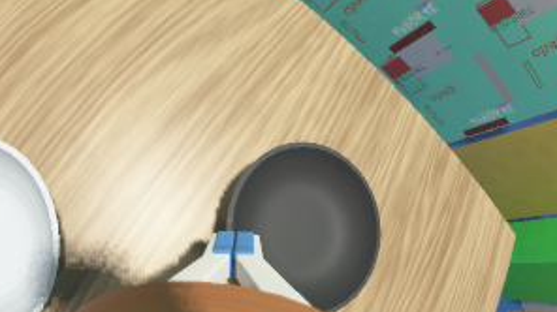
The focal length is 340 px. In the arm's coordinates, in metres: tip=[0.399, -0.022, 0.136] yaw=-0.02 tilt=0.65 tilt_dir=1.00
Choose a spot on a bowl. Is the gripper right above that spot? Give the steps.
Bowl: at (311, 220)
Spot straight below the gripper: (214, 243)
Gap right in the image ≈ 0.061 m
Gap up in the image ≈ 0.016 m
Image right, in the arm's axes = (cos(yaw), sin(yaw)) = (cos(-0.02), sin(-0.02)) = (1.000, -0.020)
Image up, in the arm's axes = (-sin(yaw), cos(yaw)) = (0.020, 1.000)
Move = gap right × image right + gap up × image up = 0.061 × (1.000, -0.020) + 0.016 × (0.020, 1.000) = (0.061, 0.015) m
Target = tip + move = (0.399, -0.022) + (0.061, 0.015) = (0.460, -0.007) m
Length of the move = √(0.061² + 0.015²) = 0.063 m
Lined up (within 0.02 m)? 0.063 ≥ 0.02, so no
